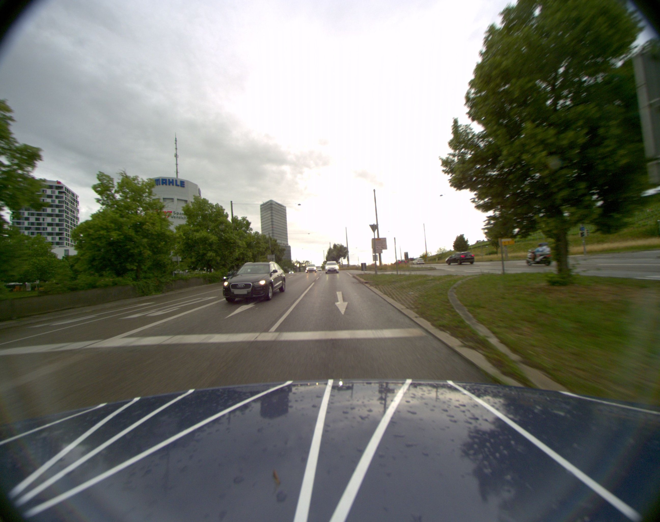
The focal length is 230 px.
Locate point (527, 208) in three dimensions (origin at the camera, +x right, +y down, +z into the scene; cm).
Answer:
(607, -171, 718)

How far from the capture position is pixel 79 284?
1172 cm

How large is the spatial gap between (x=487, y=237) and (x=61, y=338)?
13.2 m

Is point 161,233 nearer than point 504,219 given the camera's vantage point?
No

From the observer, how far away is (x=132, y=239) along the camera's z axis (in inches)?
539

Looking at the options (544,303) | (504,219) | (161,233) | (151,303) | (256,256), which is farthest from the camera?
(256,256)

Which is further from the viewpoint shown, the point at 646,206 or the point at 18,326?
the point at 18,326

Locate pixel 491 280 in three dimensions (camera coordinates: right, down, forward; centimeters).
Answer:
(712, 76, 1032)

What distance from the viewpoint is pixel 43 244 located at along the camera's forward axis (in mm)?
67176

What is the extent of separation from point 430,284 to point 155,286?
17046mm

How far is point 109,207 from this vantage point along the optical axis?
48.1 ft

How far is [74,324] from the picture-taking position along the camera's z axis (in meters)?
8.12

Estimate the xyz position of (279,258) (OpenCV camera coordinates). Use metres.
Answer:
(-16.50, -1.76, 74.25)

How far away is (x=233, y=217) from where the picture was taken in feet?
111

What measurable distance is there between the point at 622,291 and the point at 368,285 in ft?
30.6

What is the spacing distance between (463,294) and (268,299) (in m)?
7.26

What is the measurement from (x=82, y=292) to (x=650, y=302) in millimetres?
20582

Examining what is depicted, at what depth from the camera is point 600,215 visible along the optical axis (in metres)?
5.76

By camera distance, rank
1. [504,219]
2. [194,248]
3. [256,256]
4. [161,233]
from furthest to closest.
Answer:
[256,256] → [194,248] → [161,233] → [504,219]

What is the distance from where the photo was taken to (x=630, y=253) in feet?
70.8

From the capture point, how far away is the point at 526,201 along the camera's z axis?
756 centimetres

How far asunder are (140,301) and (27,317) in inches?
176

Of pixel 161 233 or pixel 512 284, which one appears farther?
pixel 161 233
